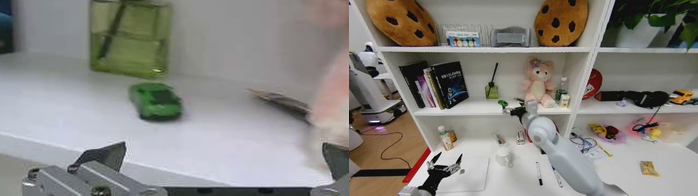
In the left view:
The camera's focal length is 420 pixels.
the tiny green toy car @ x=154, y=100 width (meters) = 0.046
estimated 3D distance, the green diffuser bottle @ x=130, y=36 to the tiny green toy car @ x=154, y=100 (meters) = 0.151
